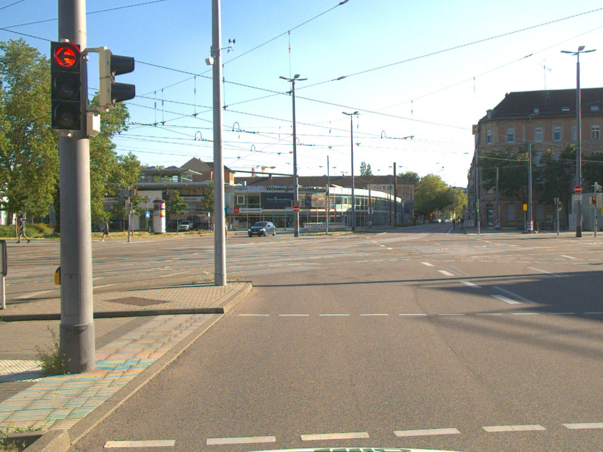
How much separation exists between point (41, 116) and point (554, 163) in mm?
61736

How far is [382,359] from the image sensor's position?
270 inches

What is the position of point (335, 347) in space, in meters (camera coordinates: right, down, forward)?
(0.43, 1.45, 7.61)

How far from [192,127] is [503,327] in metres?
19.3

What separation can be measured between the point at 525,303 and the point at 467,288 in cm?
246

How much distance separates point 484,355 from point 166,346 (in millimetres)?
3868

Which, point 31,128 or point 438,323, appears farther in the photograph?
point 31,128

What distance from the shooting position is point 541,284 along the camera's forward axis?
15.6 meters

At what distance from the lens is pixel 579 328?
9111mm

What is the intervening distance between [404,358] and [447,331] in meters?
2.05

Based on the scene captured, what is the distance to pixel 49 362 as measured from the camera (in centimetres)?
630

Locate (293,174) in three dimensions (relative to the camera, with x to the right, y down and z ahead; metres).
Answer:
(-0.72, -4.40, 55.11)

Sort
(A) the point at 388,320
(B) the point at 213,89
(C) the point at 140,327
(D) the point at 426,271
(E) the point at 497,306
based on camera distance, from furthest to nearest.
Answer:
(D) the point at 426,271, (B) the point at 213,89, (E) the point at 497,306, (A) the point at 388,320, (C) the point at 140,327

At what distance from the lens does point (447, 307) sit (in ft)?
37.5

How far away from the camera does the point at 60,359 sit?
20.8ft

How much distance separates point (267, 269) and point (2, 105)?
49485mm

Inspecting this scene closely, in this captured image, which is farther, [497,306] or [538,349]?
[497,306]

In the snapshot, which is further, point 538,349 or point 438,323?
point 438,323

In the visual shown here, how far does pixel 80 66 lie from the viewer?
6.04 metres

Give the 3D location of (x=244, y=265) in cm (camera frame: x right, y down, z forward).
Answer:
(-196, 130, 2097)

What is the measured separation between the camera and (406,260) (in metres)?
23.0

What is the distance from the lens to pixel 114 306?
10.6m

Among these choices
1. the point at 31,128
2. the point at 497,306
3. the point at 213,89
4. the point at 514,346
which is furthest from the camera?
the point at 31,128
